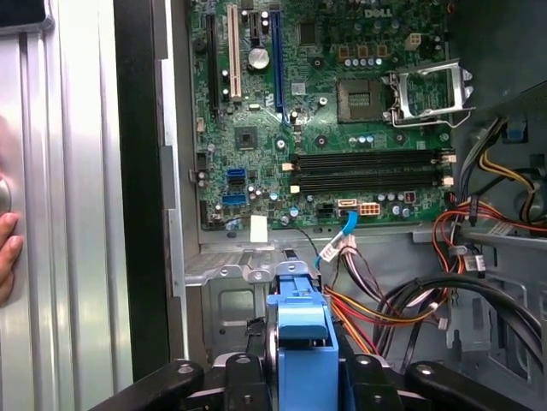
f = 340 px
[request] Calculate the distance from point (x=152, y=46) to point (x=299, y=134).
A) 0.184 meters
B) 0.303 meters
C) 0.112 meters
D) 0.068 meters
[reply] A) 0.184 meters
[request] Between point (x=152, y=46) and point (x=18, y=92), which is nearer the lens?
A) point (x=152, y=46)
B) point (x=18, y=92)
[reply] A) point (x=152, y=46)
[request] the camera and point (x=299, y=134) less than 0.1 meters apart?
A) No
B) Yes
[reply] A) No
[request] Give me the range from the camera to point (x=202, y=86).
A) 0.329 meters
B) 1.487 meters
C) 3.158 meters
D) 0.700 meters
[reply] A) 0.329 meters
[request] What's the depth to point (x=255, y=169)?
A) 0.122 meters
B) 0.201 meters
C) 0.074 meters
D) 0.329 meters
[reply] D) 0.329 meters
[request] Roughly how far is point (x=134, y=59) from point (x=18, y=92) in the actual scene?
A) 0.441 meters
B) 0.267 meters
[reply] B) 0.267 meters
